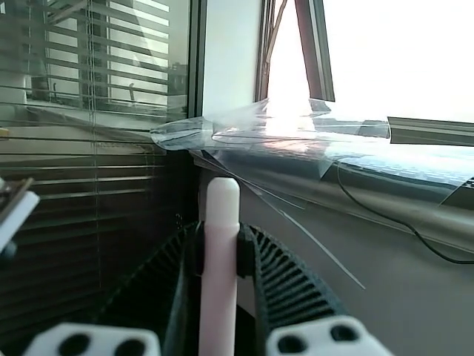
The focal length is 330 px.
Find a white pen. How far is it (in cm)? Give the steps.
Location: (220, 278)
Edge pixels: (204, 266), (236, 267)
Apparent size = √((236 − 204)² + (267 − 266)²) = 32 px
True size ≈ 1.2 cm
Distance = focal length × true size / apparent size = 330 × 1.2 / 32 = 12.4 cm
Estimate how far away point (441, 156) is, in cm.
41.7
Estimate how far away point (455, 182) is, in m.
0.316
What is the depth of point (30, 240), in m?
0.479
